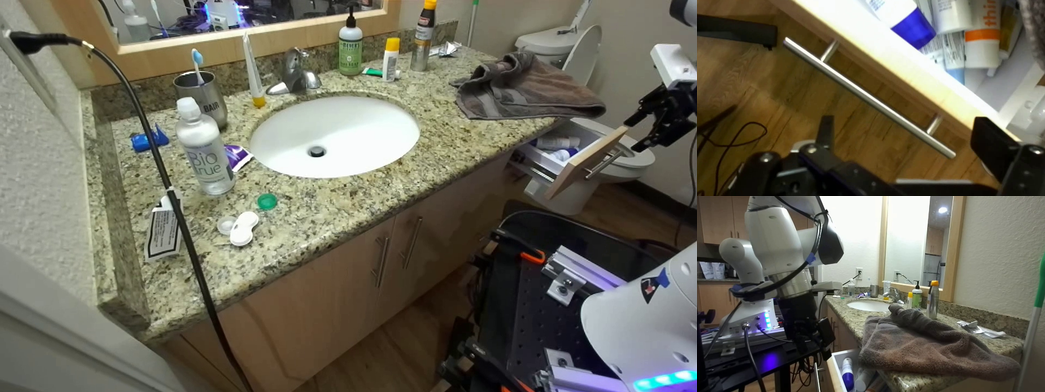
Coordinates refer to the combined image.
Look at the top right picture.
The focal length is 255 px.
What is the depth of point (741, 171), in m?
0.100
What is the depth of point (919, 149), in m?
1.060
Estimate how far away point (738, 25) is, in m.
0.840
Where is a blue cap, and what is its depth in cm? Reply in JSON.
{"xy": [915, 30], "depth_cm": 25.9}
